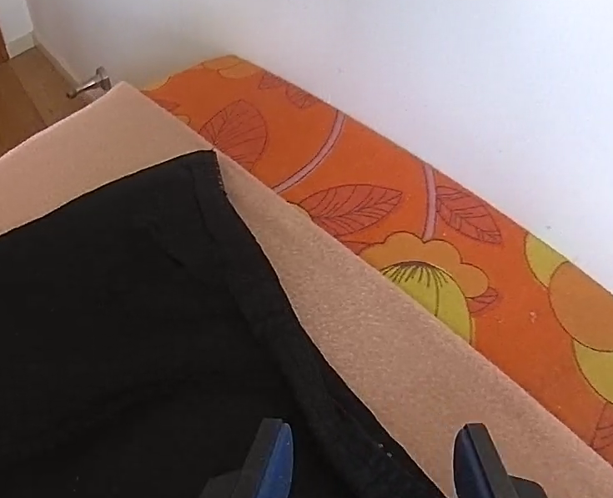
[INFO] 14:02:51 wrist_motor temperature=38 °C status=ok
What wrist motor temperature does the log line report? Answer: The log reports a wrist motor temperature of 38 °C.
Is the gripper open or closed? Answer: It is open.
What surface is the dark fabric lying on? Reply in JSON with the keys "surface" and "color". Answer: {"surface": "flat, padded-looking surface", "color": "pale pink"}
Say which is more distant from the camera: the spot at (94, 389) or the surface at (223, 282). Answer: the surface at (223, 282)
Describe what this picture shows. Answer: A gripper is held over a black piece of fabric on a pale pink surface, with an orange floral-patterned covering beside it along a white wall.
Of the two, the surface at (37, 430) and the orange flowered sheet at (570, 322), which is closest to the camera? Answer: the surface at (37, 430)
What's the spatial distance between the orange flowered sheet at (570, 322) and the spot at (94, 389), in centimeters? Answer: 22.6 centimeters
